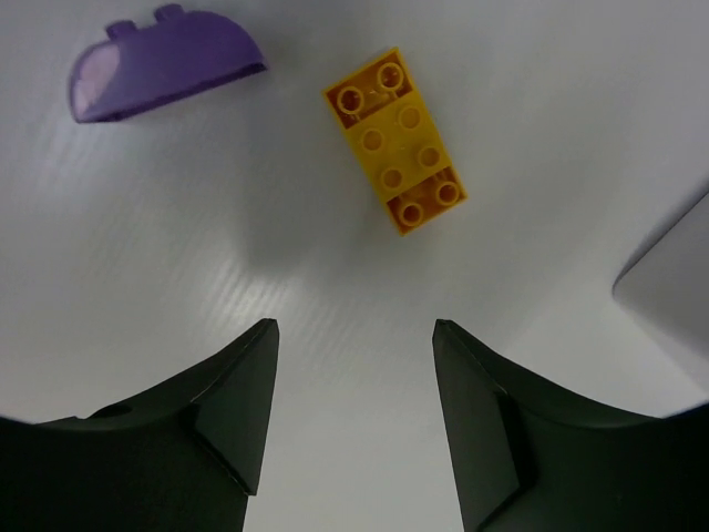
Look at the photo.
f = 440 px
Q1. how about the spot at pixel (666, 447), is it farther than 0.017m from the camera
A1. Yes.

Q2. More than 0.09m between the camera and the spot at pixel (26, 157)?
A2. Yes.

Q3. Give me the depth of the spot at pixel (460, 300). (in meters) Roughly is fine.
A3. 0.21m.

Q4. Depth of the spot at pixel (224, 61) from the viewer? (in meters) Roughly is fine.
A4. 0.14m.

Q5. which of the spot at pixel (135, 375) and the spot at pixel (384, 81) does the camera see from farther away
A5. The spot at pixel (135, 375).

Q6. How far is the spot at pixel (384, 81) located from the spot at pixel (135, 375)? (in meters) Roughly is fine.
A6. 0.17m.

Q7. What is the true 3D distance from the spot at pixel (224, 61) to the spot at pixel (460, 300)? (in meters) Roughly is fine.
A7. 0.14m.

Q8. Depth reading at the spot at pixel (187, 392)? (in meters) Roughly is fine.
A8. 0.09m.

